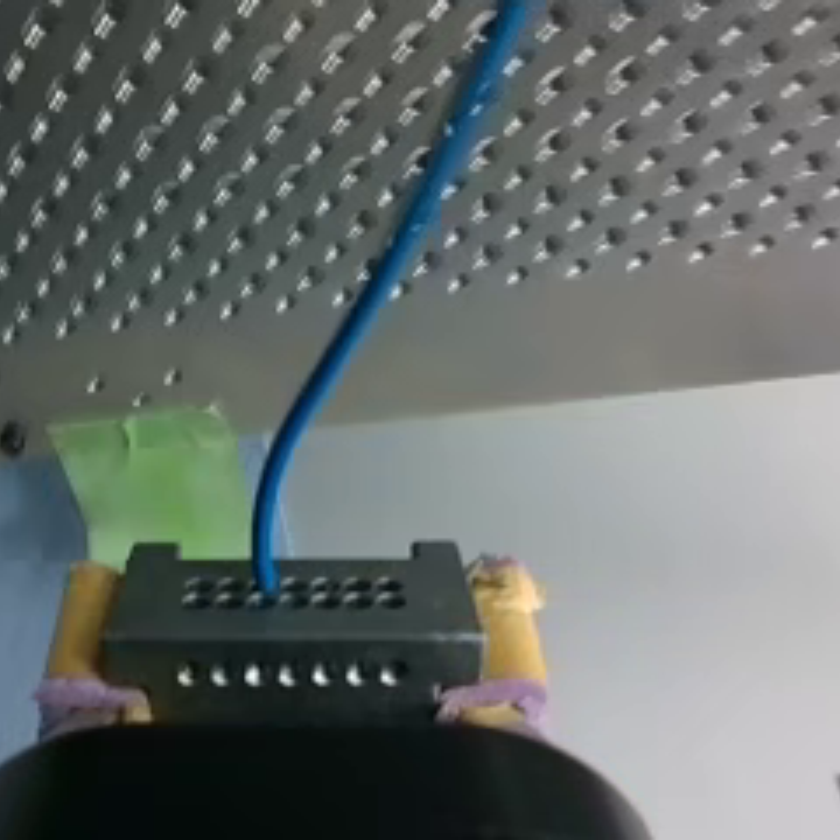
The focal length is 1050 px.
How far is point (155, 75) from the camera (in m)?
0.303
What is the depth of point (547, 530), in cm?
46.2
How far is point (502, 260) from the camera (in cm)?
35.5
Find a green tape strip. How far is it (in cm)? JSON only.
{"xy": [152, 463], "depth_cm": 40.4}
